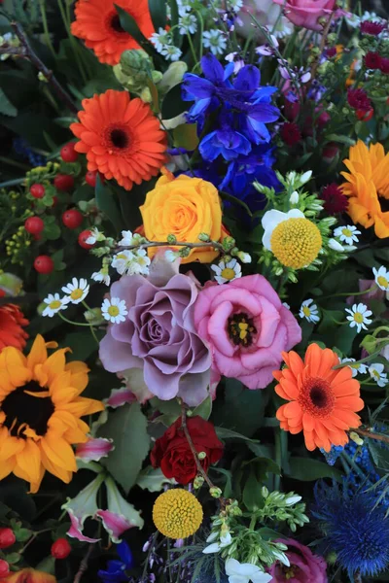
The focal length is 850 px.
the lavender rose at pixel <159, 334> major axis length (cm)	9.8
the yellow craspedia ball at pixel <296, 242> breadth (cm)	3.0
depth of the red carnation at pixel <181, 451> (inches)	20.7
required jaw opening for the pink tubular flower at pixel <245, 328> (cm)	6.9
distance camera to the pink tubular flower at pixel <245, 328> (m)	0.552
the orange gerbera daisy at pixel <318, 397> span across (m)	0.057
